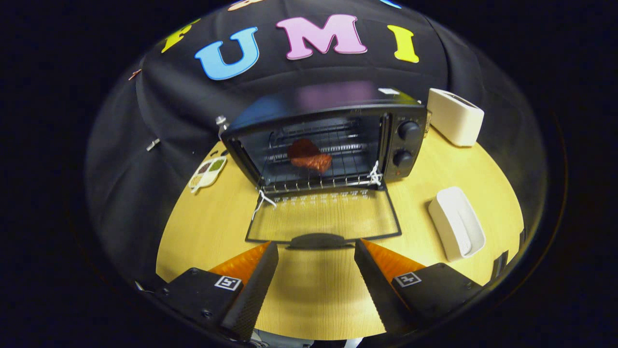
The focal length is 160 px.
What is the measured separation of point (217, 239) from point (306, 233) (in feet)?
0.715

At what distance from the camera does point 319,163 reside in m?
0.264

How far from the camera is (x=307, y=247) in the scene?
0.258m

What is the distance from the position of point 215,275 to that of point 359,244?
12.3 centimetres

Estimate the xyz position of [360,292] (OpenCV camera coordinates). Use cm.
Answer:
(7.3, 20.3, 18.1)

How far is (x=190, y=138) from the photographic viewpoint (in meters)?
0.663

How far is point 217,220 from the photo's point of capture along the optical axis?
1.100 feet

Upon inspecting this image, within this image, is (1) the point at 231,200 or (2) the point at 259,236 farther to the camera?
(1) the point at 231,200

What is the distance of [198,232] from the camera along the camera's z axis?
323 millimetres

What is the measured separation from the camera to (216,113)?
617 millimetres

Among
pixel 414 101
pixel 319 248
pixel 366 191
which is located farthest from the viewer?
pixel 366 191

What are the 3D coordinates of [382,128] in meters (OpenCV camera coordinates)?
(0.103, -0.090, 0.210)

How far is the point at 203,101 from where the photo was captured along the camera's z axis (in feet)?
1.793

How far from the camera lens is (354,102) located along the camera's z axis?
196mm

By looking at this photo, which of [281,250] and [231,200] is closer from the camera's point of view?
[281,250]

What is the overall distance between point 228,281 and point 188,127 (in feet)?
3.082

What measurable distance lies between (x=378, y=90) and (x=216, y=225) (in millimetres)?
494

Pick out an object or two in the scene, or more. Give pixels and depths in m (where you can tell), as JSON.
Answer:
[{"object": "door handle", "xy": [319, 240], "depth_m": 0.260}, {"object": "wooden table", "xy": [193, 232], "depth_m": 0.329}, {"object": "wire rack", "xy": [318, 181]}]
